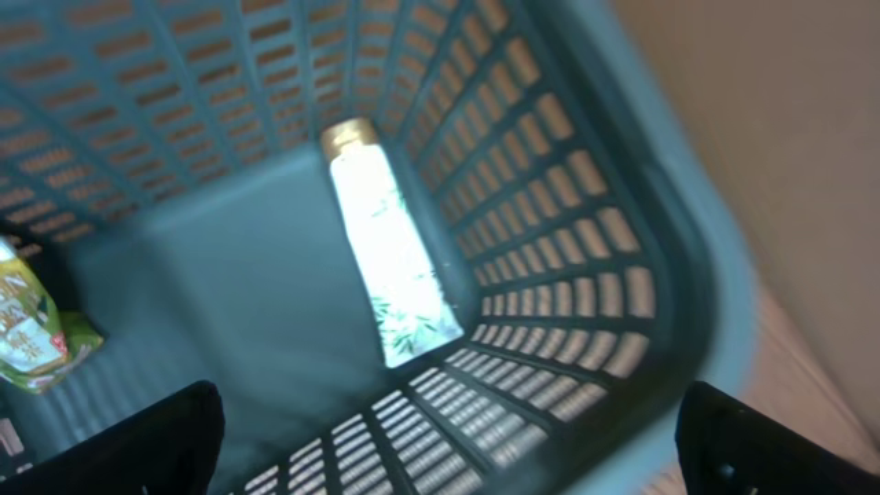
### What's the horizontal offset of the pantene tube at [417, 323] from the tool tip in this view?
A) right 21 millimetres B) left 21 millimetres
B)

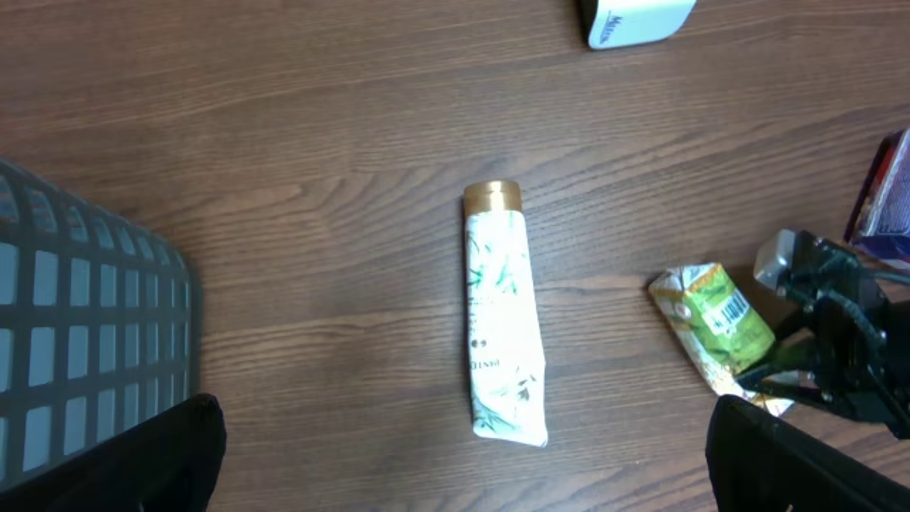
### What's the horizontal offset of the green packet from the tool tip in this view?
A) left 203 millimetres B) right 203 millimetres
B)

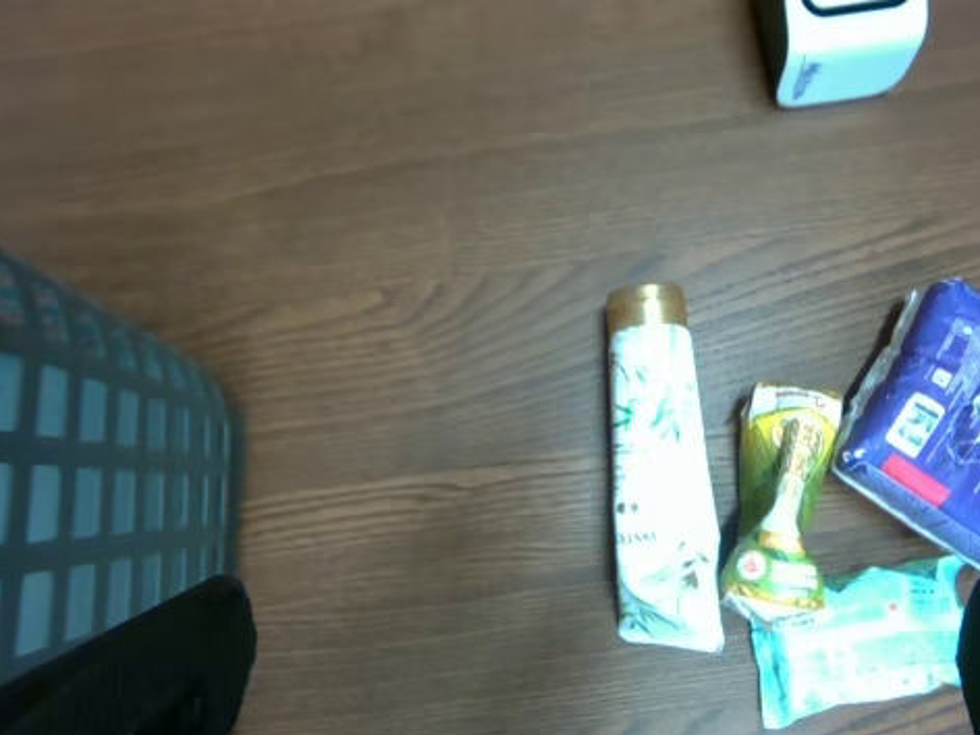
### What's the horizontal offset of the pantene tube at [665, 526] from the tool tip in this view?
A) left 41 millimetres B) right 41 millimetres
B)

